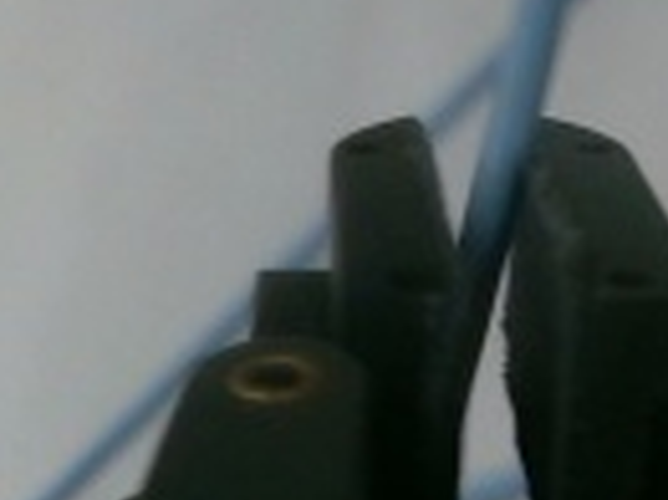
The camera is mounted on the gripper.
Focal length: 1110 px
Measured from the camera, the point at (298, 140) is 26 cm away.
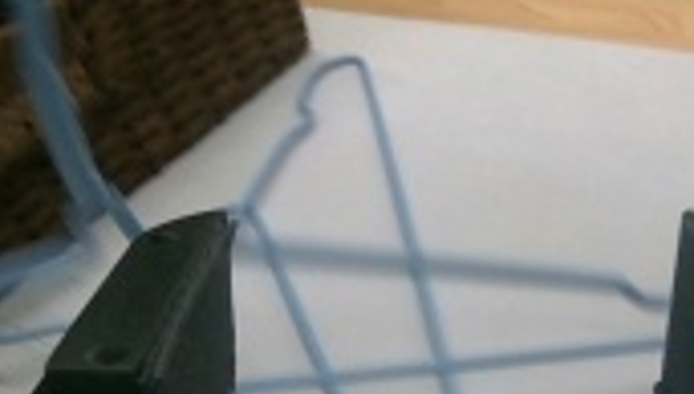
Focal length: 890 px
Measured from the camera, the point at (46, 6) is 41 cm away.
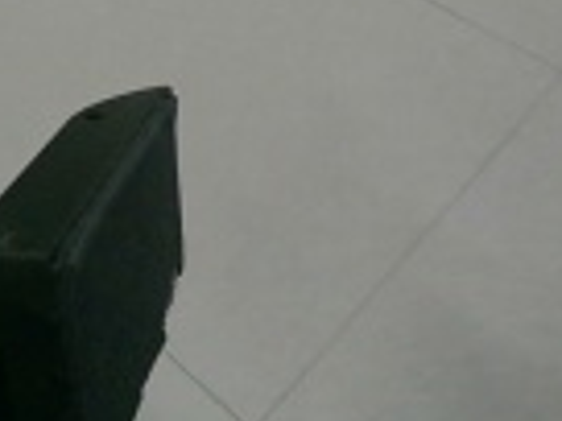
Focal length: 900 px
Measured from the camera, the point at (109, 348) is 8 cm away.
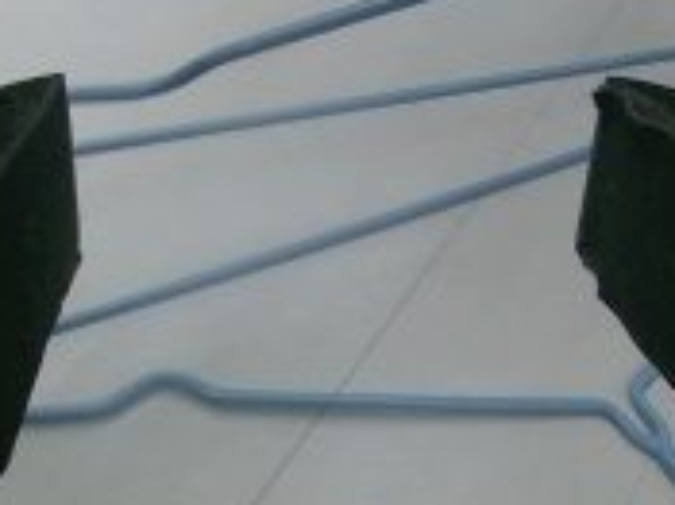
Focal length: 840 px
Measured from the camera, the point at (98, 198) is 33 cm away.
